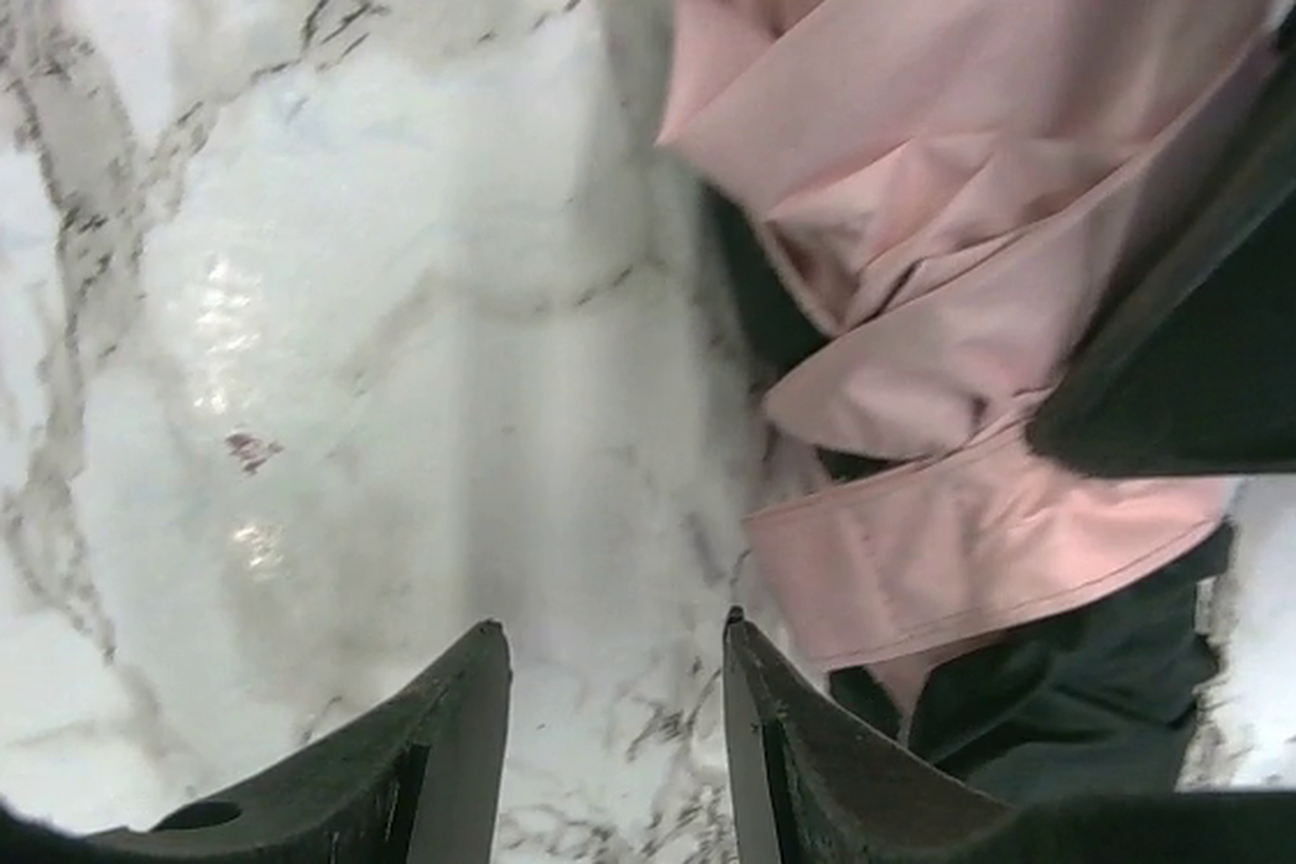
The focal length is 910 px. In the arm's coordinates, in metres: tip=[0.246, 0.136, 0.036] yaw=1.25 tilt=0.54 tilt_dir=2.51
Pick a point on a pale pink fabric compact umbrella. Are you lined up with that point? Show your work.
Pale pink fabric compact umbrella: at (952, 146)
Where the gripper would land: (597, 580)
Gap right in the picture ≈ 0.036 m
Gap up in the picture ≈ 0.075 m
Picture right, in the arm's axes = (cos(yaw), sin(yaw)) = (cos(1.25), sin(1.25)) = (0.315, 0.949)
Picture up, in the arm's axes = (-sin(yaw), cos(yaw)) = (-0.949, 0.315)
Move = gap right × picture right + gap up × picture up = 0.036 × (0.315, 0.949) + 0.075 × (-0.949, 0.315) = (-0.060, 0.058) m
Goal = tip + move = (0.246, 0.136) + (-0.060, 0.058) = (0.186, 0.194) m
Length of the move = √((-0.060)² + 0.058²) = 0.083 m
Lined up (within 0.02 m)? 0.083 ≥ 0.02, so no
